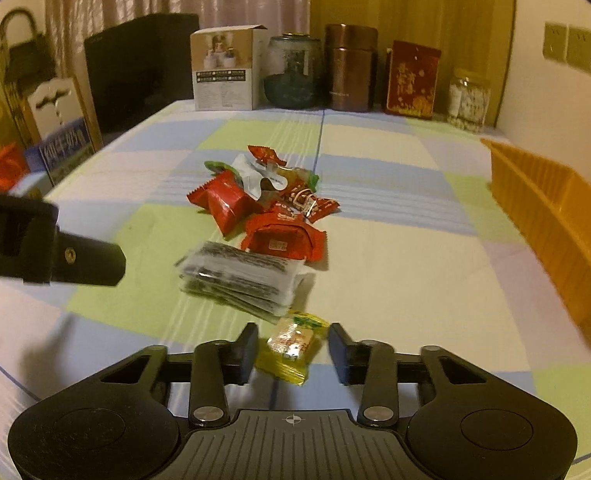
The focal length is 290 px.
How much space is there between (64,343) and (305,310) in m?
0.177

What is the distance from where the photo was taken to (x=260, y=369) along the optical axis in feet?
0.494

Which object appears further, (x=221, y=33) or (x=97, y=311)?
(x=221, y=33)

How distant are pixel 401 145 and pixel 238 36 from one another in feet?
1.217

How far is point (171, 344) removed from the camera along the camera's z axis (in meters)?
0.159

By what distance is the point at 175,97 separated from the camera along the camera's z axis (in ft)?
2.419

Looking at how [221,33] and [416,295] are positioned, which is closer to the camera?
[416,295]

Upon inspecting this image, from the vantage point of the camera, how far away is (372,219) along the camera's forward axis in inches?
10.43

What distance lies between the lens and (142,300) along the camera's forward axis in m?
0.185

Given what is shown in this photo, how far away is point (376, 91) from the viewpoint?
579 millimetres

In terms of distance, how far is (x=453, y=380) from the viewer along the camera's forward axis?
0.070 metres

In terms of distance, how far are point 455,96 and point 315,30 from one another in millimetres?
344

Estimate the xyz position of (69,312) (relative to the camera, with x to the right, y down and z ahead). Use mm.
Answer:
(-175, 52, 169)

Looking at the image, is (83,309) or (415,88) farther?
(415,88)

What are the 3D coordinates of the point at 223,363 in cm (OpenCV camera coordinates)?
(-2.3, 3.8, 8.3)

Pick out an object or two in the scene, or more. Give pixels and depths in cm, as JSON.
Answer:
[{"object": "yellow candy", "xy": [292, 347], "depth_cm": 15.0}, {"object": "tablecloth", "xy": [390, 271], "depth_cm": 21.1}, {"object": "white-green wrapper", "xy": [255, 175], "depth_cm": 28.3}, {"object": "seaweed packs", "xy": [241, 281], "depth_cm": 18.2}]

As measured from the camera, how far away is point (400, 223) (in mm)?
260

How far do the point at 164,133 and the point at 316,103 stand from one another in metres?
0.321
